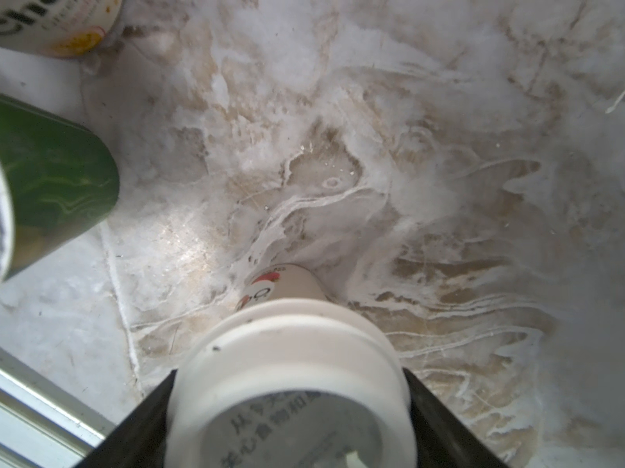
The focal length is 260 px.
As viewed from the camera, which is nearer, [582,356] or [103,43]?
[103,43]

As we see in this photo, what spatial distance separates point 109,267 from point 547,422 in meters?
0.28

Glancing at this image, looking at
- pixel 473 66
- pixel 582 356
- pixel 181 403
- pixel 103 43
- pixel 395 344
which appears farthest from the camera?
pixel 582 356

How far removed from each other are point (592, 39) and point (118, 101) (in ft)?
0.73

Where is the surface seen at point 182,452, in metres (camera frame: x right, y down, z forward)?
(-0.031, 0.048, 0.060)

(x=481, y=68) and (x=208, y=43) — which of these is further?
(x=481, y=68)

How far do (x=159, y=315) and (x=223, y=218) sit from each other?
6.0 cm

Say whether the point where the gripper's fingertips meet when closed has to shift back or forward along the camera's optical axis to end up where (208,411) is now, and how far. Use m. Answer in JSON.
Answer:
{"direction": "back", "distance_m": 0.038}

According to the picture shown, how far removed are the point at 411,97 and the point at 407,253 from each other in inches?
2.84

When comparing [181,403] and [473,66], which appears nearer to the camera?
[181,403]

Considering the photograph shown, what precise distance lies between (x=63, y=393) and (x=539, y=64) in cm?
29.2

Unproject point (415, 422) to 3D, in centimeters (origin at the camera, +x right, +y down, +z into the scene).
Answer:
(3.0, 5.1, 7.9)

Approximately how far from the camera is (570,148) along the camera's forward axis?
14.7 centimetres

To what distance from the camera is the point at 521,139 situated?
142mm

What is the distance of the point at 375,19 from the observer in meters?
0.12

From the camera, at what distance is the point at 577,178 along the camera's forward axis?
0.497 ft

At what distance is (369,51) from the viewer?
121mm

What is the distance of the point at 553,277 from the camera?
164 millimetres

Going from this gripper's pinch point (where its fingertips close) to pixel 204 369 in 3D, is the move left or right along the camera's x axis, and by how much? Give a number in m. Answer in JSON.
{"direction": "left", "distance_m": 0.019}

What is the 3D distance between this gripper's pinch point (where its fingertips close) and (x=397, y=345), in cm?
8.5

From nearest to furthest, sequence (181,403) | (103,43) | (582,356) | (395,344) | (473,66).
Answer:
(181,403)
(103,43)
(473,66)
(395,344)
(582,356)

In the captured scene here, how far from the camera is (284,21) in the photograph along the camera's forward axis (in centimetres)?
11.3

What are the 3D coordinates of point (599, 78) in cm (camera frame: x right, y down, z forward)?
(14.0, -7.1, 14.1)

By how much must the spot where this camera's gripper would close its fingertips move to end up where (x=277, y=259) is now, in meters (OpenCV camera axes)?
(-0.011, -0.038, 0.041)

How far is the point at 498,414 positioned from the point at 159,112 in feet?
0.84

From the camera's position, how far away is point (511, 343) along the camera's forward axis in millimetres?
170

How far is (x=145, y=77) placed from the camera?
0.356 ft
